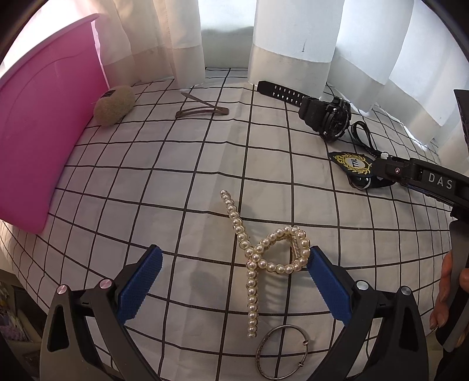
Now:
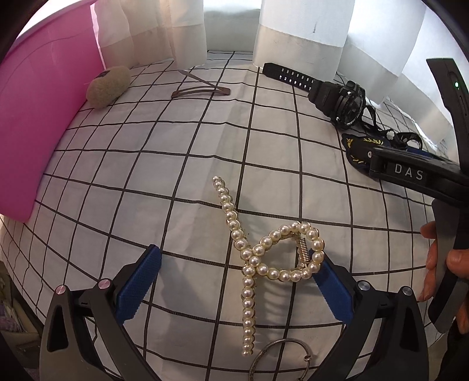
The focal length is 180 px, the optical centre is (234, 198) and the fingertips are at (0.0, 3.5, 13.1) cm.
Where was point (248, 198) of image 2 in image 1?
[249, 207]
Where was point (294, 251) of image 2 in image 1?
[288, 251]
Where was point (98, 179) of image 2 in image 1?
[113, 194]
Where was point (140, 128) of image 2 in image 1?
[150, 147]
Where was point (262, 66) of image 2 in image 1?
[256, 83]
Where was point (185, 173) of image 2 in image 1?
[194, 188]
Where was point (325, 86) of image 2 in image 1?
[313, 104]
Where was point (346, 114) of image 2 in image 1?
[332, 128]
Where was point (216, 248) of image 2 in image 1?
[223, 249]
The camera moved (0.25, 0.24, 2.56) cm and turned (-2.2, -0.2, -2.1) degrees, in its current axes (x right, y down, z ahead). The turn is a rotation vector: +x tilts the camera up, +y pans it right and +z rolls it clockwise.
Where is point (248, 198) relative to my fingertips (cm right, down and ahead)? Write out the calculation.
Match in image 1: (249, 207)
Lens distortion: small
Corrected for the turn = (249, 207) rotated by (2.2, 0.2, 2.1) degrees = (249, 201)
Disparity in y = 201 - 198 = 3 px, too small to triangulate
Depth by eye ~ 12.9 cm
Right of the camera = (x - centre x) * depth / focal length = (248 - 234) * 12.9 / 180 = 1.0 cm
Down from the camera = (y - centre y) * depth / focal length = (198 - 198) * 12.9 / 180 = 0.0 cm
From the fingertips = (right, down, depth) - fingertips = (1.0, 0.0, 12.9) - (0.0, 3.5, 13.1) = (1.0, -3.5, -0.2) cm
Between the fingers? no
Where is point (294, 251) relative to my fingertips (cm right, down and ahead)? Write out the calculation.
Match in image 1: (288, 251)
Lens distortion: small
Corrected for the turn = (288, 251) rotated by (2.2, 0.2, 2.1) degrees = (286, 246)
Disparity in x = 286 - 294 = -8 px, too small to triangulate
Depth by eye ~ 11.5 cm
Right of the camera ~ 4.1 cm
Down from the camera ~ 3.6 cm
From the fingertips = (right, down, depth) - fingertips = (4.1, 3.6, 11.5) - (0.0, 3.5, 13.1) = (4.1, 0.1, -1.6) cm
Between the fingers? maybe
